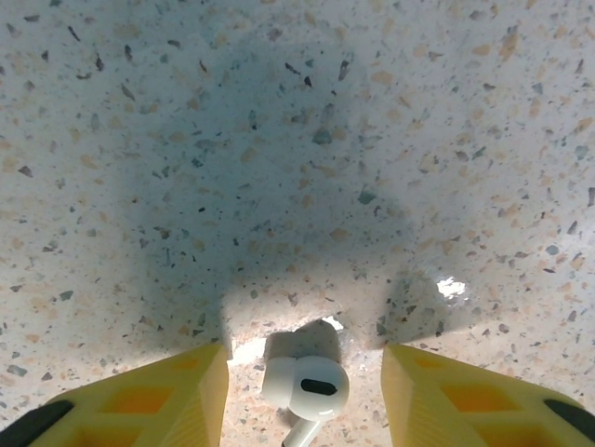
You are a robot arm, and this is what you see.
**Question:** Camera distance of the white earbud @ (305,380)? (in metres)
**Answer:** The camera is 0.089 metres from the white earbud @ (305,380).

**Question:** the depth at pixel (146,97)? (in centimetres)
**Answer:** I'd estimate 7.6 centimetres.

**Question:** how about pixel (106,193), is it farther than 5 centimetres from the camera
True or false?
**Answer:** true

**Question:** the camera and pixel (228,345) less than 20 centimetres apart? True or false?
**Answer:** true

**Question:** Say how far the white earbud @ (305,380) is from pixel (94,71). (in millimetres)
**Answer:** I get 83 millimetres.

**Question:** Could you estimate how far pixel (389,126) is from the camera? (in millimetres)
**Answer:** It's roughly 80 millimetres from the lens.

